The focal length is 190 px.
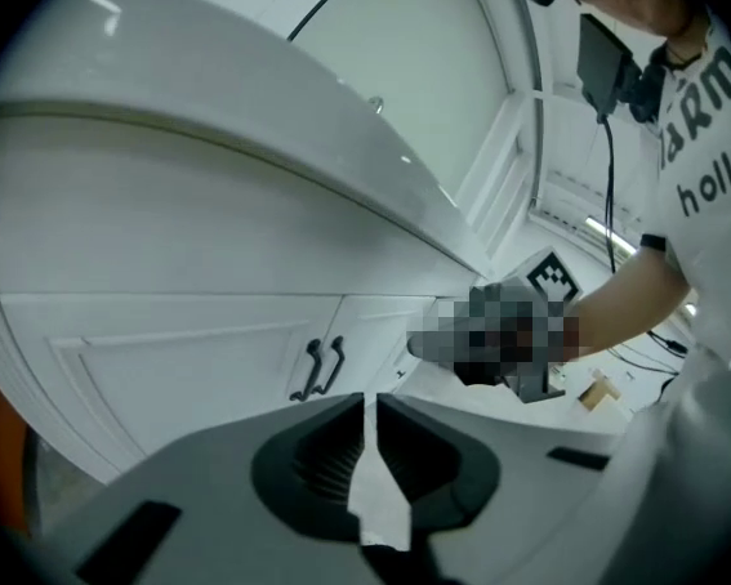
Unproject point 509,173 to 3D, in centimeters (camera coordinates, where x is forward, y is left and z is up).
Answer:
(187.8, -180.2, 153.9)

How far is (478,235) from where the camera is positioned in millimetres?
2204

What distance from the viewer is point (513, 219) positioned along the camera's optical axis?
2.511m

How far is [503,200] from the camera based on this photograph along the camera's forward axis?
198.3 centimetres

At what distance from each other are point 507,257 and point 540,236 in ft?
2.676

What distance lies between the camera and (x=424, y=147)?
950mm

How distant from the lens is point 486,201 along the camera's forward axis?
1928 mm

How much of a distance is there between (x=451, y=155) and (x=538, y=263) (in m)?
1.406

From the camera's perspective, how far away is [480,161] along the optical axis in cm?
129.7

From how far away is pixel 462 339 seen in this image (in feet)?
0.571

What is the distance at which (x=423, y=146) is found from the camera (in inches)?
36.95

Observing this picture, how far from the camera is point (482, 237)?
2182 mm

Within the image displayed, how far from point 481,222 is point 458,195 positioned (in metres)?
0.995

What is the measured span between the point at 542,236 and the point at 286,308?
15.076ft

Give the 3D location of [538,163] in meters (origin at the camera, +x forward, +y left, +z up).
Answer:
(1.919, -2.474, 1.929)

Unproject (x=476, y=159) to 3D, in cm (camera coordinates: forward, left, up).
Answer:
(131.1, -91.7, 113.9)
